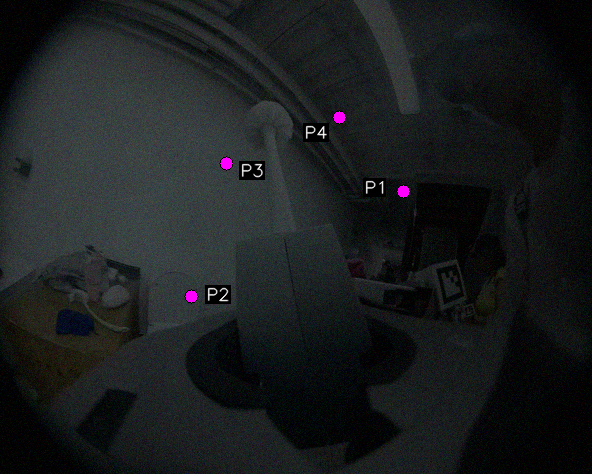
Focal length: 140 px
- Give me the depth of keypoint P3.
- 1.16 metres
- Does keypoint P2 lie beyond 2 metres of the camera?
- no
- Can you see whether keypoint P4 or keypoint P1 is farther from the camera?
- keypoint P1
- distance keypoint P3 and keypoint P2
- 1.20 metres
